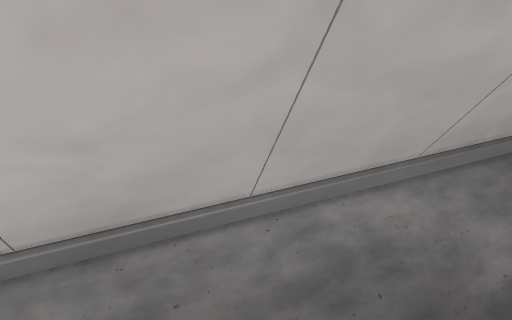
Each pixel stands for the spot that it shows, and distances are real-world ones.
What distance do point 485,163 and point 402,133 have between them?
1.303 meters

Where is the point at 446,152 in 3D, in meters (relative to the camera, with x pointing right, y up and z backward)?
(1.251, 0.049, -2.602)

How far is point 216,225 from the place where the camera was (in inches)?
89.56

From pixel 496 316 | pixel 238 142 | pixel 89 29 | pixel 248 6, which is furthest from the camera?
pixel 496 316

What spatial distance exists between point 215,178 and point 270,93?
0.612 metres

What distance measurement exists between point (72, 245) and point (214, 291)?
75.7cm

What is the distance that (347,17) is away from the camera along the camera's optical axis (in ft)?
3.689

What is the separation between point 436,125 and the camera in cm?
213.7

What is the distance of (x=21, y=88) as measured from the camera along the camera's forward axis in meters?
0.967

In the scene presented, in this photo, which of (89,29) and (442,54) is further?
(442,54)

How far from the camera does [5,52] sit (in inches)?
33.95

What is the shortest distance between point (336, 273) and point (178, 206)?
40.11 inches

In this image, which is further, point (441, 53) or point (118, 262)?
point (118, 262)

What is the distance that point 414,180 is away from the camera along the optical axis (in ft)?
9.030

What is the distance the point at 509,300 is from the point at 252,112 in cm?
216.3

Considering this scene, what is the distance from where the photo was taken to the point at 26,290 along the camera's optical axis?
195.4 cm

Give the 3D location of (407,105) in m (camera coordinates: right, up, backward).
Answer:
(0.683, 0.246, -1.787)

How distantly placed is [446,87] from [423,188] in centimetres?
115.5

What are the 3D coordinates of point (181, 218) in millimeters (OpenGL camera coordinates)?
(-381, -299, -2028)

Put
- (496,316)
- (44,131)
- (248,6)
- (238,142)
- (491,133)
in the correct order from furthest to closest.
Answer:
(491,133), (496,316), (238,142), (44,131), (248,6)

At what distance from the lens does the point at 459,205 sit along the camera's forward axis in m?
2.727

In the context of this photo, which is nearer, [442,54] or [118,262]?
[442,54]

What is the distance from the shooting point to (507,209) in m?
2.793
